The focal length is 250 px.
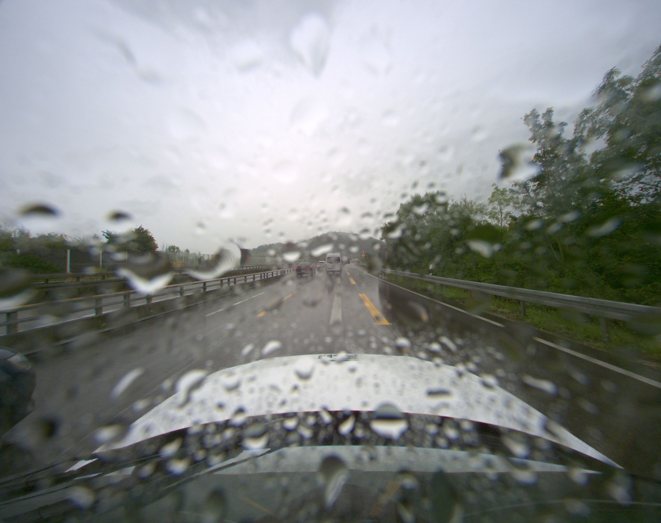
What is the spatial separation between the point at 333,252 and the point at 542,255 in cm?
2073

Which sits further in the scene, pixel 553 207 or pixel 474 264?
pixel 474 264

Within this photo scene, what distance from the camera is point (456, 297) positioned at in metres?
10.5

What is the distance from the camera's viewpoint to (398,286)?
15587 millimetres

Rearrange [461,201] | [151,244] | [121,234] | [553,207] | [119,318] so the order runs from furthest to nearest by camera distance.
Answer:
[151,244]
[121,234]
[461,201]
[553,207]
[119,318]

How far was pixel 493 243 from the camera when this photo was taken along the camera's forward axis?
1479 centimetres

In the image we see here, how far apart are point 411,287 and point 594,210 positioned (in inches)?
349

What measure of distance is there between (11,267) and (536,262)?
49356 mm

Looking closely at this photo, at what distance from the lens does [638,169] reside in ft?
22.5

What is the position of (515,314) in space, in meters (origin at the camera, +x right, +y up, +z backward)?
(5.16, -1.52, -7.07)

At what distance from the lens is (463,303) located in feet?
30.0

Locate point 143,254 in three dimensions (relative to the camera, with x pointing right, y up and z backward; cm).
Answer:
(-3411, 89, -4408)

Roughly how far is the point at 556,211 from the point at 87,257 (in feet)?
167

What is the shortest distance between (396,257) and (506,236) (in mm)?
22918

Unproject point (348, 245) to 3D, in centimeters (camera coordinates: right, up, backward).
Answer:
(296, 321, -5421)

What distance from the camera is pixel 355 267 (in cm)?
5425

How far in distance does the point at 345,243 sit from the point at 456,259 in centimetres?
3787

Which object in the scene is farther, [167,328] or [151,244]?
[151,244]

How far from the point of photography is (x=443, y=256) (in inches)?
800

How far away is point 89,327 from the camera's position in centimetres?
543

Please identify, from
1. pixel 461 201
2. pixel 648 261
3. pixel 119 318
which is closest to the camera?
pixel 119 318

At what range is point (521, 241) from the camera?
1128cm

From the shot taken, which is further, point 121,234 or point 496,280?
point 121,234
